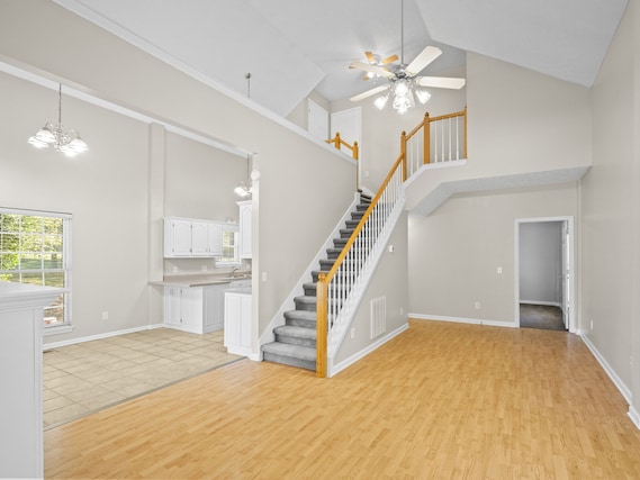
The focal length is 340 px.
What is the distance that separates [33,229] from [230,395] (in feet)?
13.8

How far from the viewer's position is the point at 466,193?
272 inches

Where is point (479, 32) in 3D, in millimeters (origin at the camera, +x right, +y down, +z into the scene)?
(2214, -2875, 4576)

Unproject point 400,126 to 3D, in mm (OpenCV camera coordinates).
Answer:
(1937, -2696, 7937)

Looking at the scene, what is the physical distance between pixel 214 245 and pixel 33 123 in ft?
11.9

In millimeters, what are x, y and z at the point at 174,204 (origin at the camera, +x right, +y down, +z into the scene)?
(-3007, -748, 7150)

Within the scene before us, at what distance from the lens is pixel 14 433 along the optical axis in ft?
5.49

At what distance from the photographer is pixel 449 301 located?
276 inches

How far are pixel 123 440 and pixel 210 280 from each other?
163 inches

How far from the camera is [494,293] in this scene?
6588mm

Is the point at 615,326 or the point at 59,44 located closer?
the point at 59,44

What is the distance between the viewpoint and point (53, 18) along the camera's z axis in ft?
8.64

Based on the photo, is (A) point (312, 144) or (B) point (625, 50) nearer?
(B) point (625, 50)

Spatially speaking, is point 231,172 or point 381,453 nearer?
point 381,453

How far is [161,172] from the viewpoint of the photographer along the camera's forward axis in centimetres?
685

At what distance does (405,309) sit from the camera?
6299 mm

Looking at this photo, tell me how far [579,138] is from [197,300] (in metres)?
6.82

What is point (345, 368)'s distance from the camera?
4.27m

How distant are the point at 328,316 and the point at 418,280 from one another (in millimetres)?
3727

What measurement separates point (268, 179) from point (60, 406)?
3.35 metres

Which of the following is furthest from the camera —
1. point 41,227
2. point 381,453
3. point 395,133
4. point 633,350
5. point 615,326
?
point 395,133

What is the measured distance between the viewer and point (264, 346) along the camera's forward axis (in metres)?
4.57

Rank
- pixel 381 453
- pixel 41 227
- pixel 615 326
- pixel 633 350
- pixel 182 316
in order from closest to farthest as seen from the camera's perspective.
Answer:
pixel 381 453 < pixel 633 350 < pixel 615 326 < pixel 41 227 < pixel 182 316
